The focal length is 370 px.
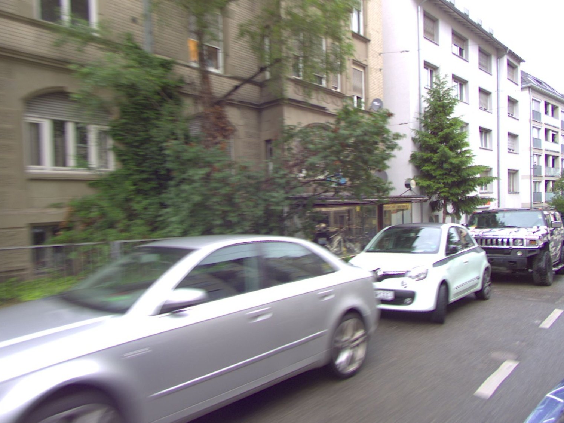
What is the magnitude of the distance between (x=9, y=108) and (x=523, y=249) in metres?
12.2

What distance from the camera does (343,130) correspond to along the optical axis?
7504mm

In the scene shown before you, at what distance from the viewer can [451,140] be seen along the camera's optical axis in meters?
20.4

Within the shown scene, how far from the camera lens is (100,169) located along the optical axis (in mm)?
9325

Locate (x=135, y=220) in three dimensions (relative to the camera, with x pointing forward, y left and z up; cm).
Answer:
(777, 314, -19)

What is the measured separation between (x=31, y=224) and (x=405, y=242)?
8.13 metres

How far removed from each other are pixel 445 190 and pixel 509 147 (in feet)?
48.6

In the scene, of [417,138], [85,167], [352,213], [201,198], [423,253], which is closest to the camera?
[423,253]

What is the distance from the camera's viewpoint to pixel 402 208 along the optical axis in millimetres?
18731

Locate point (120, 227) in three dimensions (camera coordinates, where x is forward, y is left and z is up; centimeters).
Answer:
(897, 400, -39)

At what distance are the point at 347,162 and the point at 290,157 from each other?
1809 mm

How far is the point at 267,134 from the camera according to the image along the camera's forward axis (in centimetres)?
1290

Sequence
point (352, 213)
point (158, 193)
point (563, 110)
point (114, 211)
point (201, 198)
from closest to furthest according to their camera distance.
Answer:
point (201, 198), point (114, 211), point (158, 193), point (352, 213), point (563, 110)

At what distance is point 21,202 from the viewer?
7.79 metres

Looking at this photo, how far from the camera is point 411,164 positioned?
69.6 feet

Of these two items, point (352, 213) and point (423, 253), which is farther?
point (352, 213)

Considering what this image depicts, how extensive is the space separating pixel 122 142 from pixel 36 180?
2.19 metres

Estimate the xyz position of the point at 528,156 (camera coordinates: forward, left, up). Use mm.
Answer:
(39707, -25225, 5408)

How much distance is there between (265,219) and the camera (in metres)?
8.76

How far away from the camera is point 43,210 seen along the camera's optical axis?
8078mm

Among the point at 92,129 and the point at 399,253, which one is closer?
the point at 399,253

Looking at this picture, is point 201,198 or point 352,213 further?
point 352,213

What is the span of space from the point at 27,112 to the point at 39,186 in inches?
63.0
